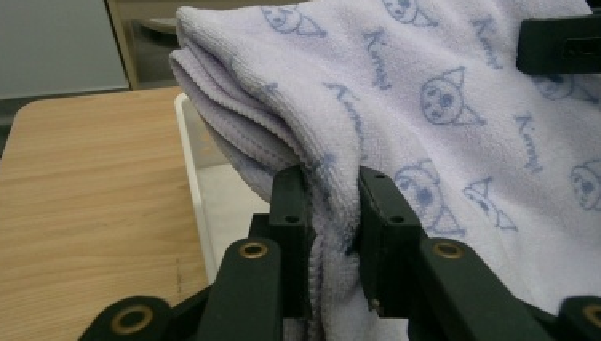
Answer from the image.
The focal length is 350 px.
Q: What's the camera depth reading for the towel at (449, 120)?
A: Around 15.3 cm.
Q: How much distance separates the camera from point (90, 58)?
A: Around 121.0 cm.
Q: From the viewpoint of this shot, is point (397, 213) under 20 cm away?
A: Yes.
Q: Point (429, 223) — depth?
A: Around 12.0 cm.
Q: Guess how far point (342, 338) is from the lens.
A: Around 8.9 cm.
Q: please estimate depth for point (2, 39)
A: Around 106.0 cm.
Q: Along the viewing direction, how far away is point (579, 92)?
A: Around 17.0 cm.
